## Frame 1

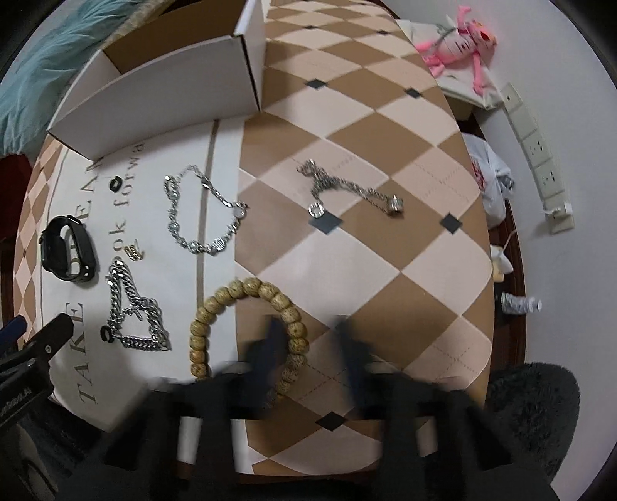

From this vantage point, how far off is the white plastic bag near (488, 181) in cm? It's about 41.9cm away.
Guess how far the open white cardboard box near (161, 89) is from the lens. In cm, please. Maybe 10.3cm.
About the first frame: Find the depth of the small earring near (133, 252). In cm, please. Its depth is about 13.4cm.
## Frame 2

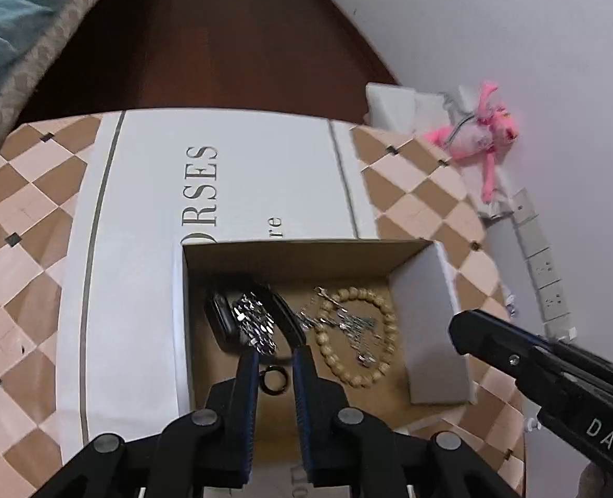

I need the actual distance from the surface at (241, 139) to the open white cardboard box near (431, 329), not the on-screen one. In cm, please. I get 24.2cm.
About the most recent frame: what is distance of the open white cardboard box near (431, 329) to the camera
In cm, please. About 22.3cm.
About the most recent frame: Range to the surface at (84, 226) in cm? 21.4cm or so.
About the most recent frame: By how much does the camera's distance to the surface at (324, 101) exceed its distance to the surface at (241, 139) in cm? The gap is 79.2cm.
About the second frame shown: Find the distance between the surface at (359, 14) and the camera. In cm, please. Looks like 131.2cm.
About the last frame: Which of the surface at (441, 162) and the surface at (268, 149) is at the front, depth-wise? The surface at (268, 149), I think.
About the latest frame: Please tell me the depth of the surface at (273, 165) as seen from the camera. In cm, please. 29.6cm, roughly.
